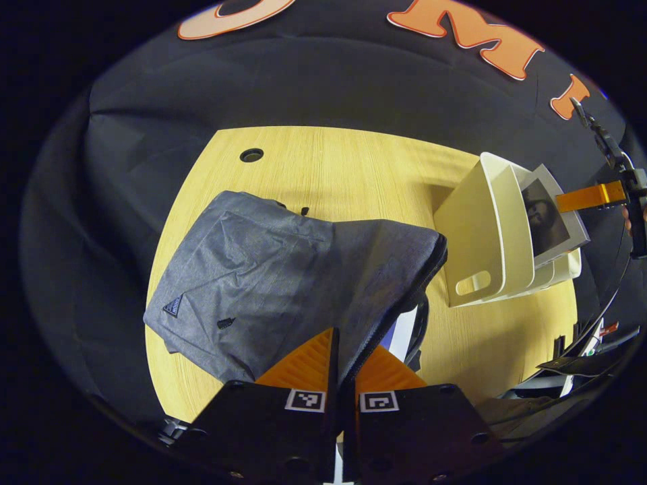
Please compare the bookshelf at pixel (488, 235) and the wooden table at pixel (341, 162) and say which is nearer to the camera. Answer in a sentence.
That's the bookshelf.
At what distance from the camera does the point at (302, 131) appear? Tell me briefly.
Roughly 0.514 m from the viewpoint.
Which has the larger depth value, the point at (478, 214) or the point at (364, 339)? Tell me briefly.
The point at (478, 214), by depth.
